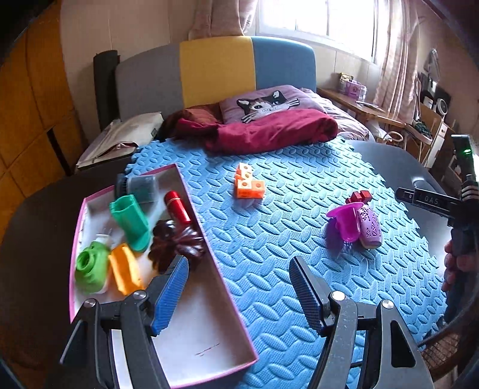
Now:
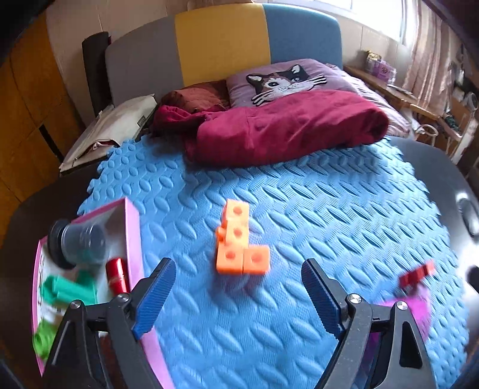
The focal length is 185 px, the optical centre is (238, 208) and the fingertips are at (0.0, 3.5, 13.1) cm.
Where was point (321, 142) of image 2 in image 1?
[290, 140]
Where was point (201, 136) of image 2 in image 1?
[220, 133]
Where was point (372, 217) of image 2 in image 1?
[325, 177]
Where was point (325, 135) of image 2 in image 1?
[293, 135]
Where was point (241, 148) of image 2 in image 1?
[243, 142]
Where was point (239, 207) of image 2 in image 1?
[246, 166]
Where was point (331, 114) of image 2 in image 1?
[297, 123]
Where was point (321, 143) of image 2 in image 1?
[290, 140]
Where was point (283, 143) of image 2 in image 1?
[267, 140]
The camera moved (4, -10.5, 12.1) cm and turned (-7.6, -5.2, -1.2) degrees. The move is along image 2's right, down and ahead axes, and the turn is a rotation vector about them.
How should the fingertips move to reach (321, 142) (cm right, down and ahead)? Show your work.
In image 1: (290, 140)
Lens distortion: noticeable, but triangulation still works here
Corrected for the turn = (290, 140) rotated by (7.6, 5.2, 1.2) degrees = (314, 109)
Shift in y = 109 - 142 = -33 px
Pixels from centre = 109 - 208 = -99 px
Depth = (focal length · move down - pixels from centre · move ahead) / shift = (185 · (-10.5) - (-99) · 12.1) / (-33) = (-1942.5 - (-1197.9)) / (-33) = -744.6 / (-33) = 22.6 cm
Right of the camera ≈ 11.6 cm
Down from the camera ≈ -9.2 cm
From the fingertips = (right, down, depth) - fingertips = (11.6, -9.2, 22.6) - (0.0, 3.5, 13.1) = (11.6, -12.7, 9.5) cm
Between the fingers? no
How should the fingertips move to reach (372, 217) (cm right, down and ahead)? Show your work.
In image 1: (325, 177)
Lens distortion: too large to triangulate
Estimated depth ≈ 16.9 cm
Right of the camera ≈ 15.4 cm
Down from the camera ≈ 1.0 cm
From the fingertips = (right, down, depth) - fingertips = (15.4, 1.0, 16.9) - (0.0, 3.5, 13.1) = (15.4, -2.5, 3.8) cm
Between the fingers? no
